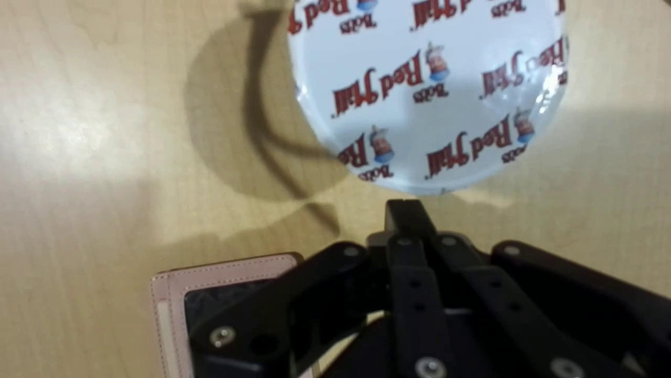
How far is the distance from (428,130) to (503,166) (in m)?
0.03

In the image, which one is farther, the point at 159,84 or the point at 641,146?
the point at 641,146

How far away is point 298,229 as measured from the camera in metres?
0.21

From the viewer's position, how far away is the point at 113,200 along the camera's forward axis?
0.664 ft

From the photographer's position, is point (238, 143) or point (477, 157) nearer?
point (477, 157)

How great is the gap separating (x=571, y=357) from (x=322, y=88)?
95 mm

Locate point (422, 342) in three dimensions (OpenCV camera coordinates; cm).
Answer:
(1.7, 3.0, 7.5)

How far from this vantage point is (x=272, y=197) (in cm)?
20.9

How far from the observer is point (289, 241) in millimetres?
213

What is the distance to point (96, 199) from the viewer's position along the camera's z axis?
0.20m

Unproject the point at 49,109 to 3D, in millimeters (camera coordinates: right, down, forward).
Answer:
(-146, -41, 195)

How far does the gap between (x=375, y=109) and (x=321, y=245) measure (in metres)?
0.11

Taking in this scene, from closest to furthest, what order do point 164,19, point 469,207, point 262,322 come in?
1. point 262,322
2. point 164,19
3. point 469,207

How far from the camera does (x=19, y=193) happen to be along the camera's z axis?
0.20 m

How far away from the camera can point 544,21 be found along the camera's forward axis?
12.6 centimetres

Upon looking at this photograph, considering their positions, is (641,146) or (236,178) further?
(641,146)

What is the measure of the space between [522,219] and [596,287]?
12.8cm

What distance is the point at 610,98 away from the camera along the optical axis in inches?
8.79

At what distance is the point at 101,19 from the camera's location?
193 millimetres

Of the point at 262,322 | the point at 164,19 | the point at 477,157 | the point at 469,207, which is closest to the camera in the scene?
the point at 262,322

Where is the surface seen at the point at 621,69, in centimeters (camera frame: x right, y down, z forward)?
(16.4, -6.9, 22.2)

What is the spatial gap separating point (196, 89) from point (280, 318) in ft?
0.49

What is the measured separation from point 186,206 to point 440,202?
140 mm
